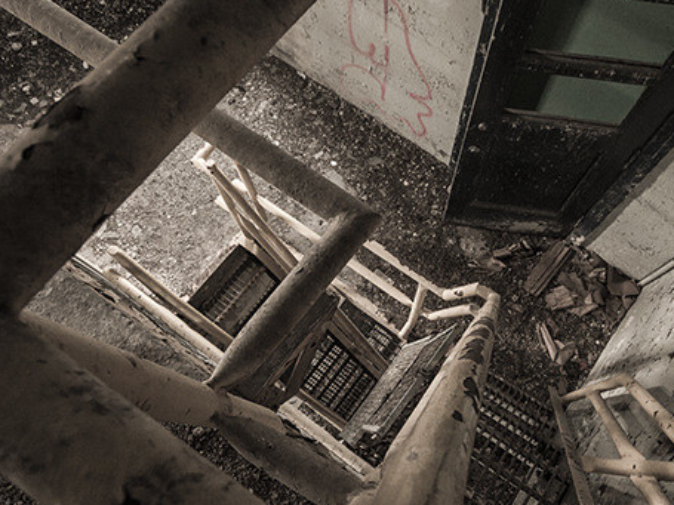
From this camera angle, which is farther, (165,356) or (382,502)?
(165,356)

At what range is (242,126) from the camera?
4.60 feet

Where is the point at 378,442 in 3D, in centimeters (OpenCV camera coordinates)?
(22, 100, 249)

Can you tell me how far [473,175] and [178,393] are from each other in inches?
115

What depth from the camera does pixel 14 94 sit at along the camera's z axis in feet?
16.0

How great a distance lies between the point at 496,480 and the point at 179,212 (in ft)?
11.0

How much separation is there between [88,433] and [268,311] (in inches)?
27.0

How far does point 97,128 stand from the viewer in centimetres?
65

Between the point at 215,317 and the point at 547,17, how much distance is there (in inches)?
111

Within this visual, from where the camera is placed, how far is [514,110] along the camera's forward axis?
288cm

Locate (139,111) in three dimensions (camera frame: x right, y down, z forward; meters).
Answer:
(-0.24, -0.17, 0.66)

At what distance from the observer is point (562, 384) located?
145 inches

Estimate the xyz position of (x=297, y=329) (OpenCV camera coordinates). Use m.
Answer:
(-0.16, 0.33, 2.06)

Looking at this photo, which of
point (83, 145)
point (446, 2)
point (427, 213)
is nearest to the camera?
point (83, 145)

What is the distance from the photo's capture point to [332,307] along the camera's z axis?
2.00m

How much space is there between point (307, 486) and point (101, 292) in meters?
1.56

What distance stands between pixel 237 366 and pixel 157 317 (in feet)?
5.96

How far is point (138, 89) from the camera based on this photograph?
67 centimetres

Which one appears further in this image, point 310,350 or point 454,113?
point 454,113

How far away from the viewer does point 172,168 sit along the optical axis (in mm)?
4616

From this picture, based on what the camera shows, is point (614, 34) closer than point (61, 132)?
No

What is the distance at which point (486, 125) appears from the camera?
295cm

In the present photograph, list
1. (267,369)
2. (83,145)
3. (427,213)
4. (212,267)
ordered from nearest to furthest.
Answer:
(83,145)
(267,369)
(212,267)
(427,213)
